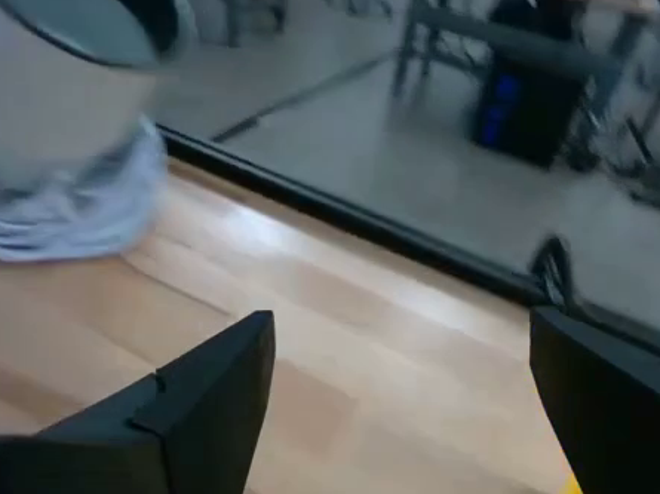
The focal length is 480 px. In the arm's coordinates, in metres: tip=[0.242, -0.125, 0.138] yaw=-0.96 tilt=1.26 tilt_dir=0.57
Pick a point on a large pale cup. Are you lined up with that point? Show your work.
Large pale cup: at (51, 100)
Where the gripper would land, going straight down: below the image
Gap right in the image ≈ -0.175 m
Gap up in the image ≈ 0.174 m
Image right, in the arm's axes = (cos(yaw), sin(yaw)) = (cos(-0.96), sin(-0.96)) = (0.574, -0.819)
Image up, in the arm's axes = (-sin(yaw), cos(yaw)) = (0.819, 0.574)
Move = gap right × image right + gap up × image up = -0.175 × (0.574, -0.819) + 0.174 × (0.819, 0.574) = (0.042, 0.243) m
New position = tip + move = (0.242, -0.125) + (0.042, 0.243) = (0.284, 0.118) m
Length of the move = √(0.042² + 0.243²) = 0.247 m
Lined up (within 0.02 m)? 0.247 ≥ 0.02, so no
